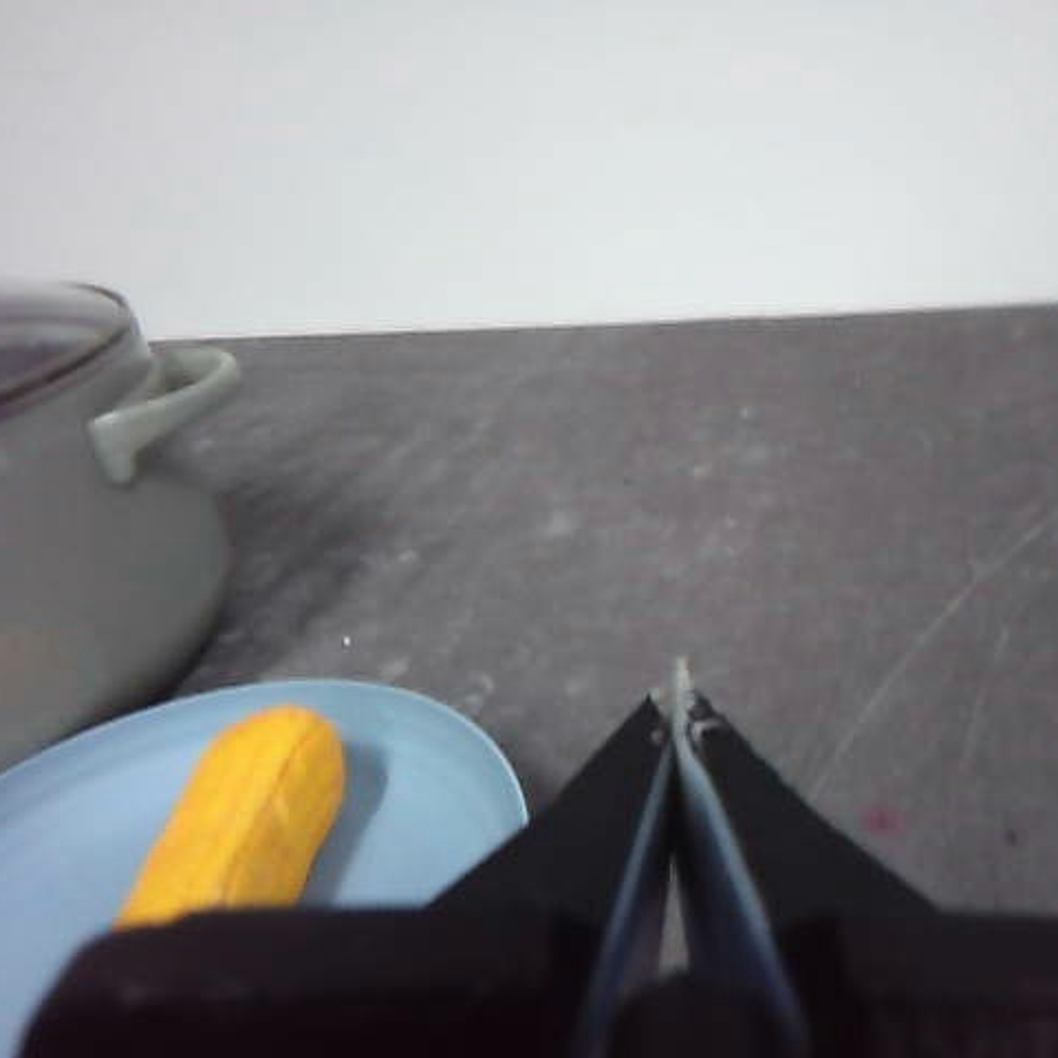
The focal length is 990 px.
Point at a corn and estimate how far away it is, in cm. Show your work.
Location: (239, 818)
Opposite edges: (178, 801), (311, 867)
Size in the image = sqrt((311 - 178)**2 + (867 - 801)**2) = 148 px
Physical size ~ 4.1 cm
Depth = focal length * physical size / size in the image = 990 * 4.1 / 148 = 27.4 cm
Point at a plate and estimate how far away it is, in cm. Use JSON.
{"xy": [430, 761], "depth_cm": 33.2}
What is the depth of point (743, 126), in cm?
69.6
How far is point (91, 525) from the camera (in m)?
0.34
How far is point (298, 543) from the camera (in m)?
0.51
